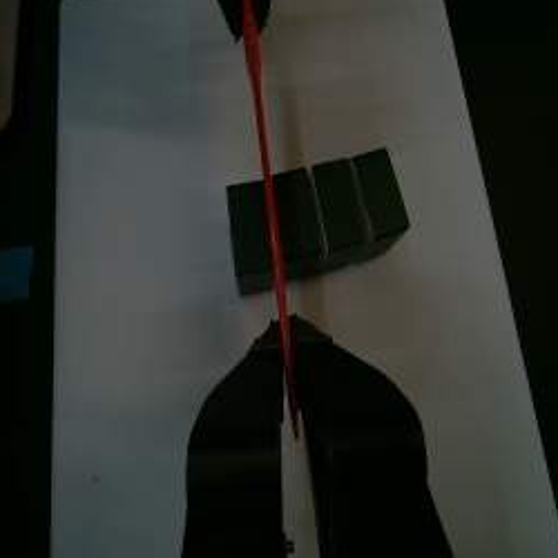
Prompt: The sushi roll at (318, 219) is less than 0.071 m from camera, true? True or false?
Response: false

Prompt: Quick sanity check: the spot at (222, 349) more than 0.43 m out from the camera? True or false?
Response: false

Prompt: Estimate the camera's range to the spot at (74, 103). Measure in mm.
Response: around 225 mm

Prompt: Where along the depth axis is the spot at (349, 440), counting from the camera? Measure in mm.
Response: around 72 mm

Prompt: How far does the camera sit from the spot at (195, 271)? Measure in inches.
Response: around 7.9 in

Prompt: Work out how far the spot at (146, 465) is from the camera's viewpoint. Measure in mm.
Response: around 177 mm

